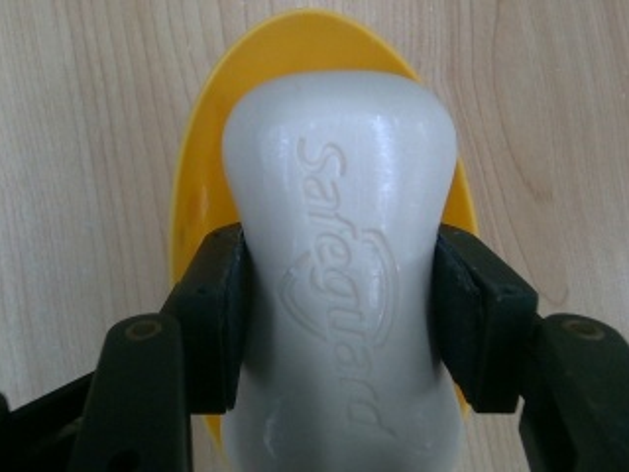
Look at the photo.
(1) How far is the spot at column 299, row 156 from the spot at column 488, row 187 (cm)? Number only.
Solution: 12.1
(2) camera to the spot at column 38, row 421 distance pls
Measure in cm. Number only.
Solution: 6.0
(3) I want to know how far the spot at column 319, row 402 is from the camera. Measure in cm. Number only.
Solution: 7.2
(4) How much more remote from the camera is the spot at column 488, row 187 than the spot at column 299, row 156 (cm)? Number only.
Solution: 9.8
